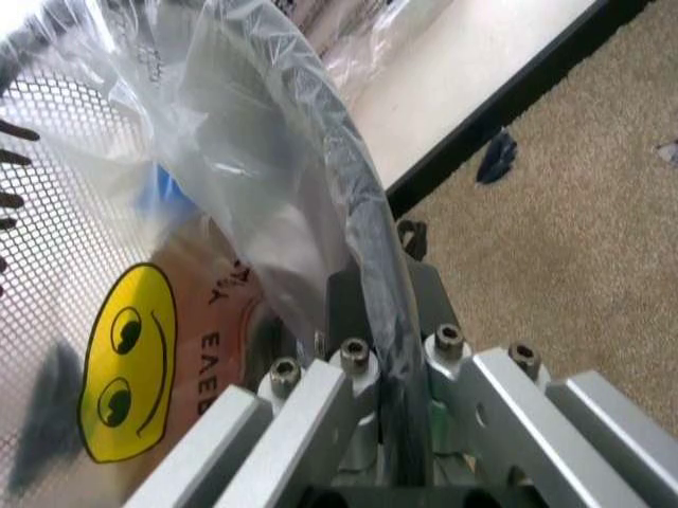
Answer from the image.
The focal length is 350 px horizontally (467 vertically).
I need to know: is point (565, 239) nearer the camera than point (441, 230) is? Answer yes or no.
yes
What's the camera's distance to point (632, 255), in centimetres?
34.6 centimetres
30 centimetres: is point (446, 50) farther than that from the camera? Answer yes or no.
yes
